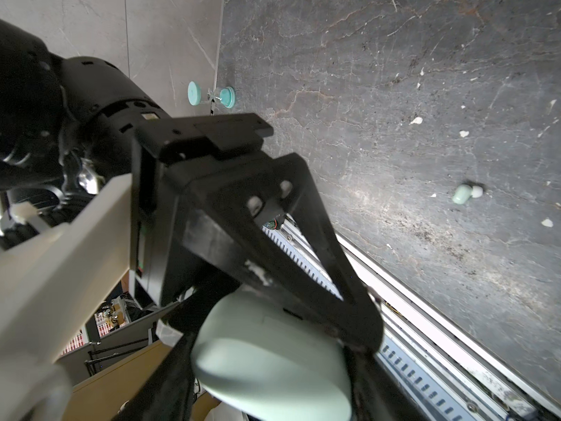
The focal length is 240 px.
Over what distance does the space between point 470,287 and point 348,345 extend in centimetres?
30.3

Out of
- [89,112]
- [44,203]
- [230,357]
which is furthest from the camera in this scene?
[44,203]

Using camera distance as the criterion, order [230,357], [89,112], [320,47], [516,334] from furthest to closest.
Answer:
[320,47] > [516,334] > [89,112] > [230,357]

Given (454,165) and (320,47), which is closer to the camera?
(454,165)

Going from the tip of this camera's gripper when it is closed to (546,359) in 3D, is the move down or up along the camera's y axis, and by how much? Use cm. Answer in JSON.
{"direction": "down", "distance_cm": 9.7}

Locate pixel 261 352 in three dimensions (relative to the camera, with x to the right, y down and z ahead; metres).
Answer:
(-0.006, 0.042, 0.075)

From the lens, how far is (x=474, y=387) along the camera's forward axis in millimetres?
316

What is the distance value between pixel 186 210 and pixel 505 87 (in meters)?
0.328

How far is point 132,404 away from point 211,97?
1.924 feet

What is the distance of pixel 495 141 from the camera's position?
0.849 feet

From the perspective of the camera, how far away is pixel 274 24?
0.431 metres

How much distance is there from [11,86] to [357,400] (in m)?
0.172

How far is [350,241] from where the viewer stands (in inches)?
16.06

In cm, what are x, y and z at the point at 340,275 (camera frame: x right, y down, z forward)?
(2.4, 2.5, 9.6)

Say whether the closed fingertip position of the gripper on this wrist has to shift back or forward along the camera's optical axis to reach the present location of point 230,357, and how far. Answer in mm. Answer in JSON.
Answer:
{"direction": "back", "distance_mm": 17}

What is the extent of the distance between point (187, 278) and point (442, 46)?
0.345 m

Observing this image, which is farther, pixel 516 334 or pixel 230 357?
pixel 516 334

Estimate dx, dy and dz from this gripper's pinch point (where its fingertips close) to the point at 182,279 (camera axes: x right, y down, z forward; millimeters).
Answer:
(-42, -20, 17)

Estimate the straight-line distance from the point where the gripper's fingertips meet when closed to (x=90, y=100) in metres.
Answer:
0.140

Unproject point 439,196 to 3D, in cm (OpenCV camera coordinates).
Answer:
(19.9, -1.6, 30.3)

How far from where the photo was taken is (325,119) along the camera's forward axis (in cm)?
39.4

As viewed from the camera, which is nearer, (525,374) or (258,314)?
(258,314)

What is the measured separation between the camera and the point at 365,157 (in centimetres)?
35.9

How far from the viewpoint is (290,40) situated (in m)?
0.414

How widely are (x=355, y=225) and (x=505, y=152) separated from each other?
194 millimetres

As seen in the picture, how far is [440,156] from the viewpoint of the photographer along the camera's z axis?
11.57 inches

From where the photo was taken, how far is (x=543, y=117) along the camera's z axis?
0.765 feet
